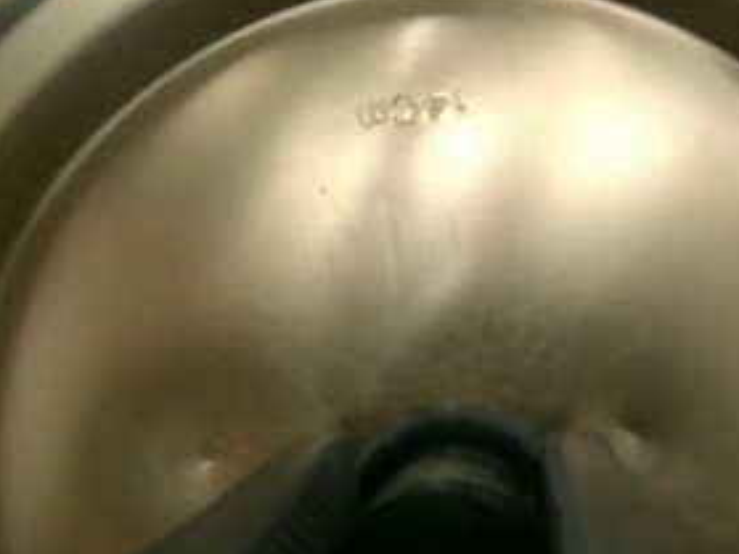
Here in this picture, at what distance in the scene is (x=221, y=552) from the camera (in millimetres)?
96

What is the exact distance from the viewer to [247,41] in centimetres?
15.3

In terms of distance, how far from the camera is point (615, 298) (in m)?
0.140

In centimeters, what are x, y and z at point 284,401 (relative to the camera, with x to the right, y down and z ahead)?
(-1.1, 1.7, 14.7)

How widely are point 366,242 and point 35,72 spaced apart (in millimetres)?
51

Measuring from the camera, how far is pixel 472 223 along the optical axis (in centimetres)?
14.4

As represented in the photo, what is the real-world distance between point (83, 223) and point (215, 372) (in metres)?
0.029

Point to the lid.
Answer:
(491,112)

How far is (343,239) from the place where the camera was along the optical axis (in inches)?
5.77

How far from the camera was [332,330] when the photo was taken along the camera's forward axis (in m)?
0.146

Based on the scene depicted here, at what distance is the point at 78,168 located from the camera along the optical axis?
156 mm

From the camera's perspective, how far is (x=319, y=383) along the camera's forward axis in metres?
0.146

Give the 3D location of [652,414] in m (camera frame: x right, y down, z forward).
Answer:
(0.039, 0.019, 0.139)
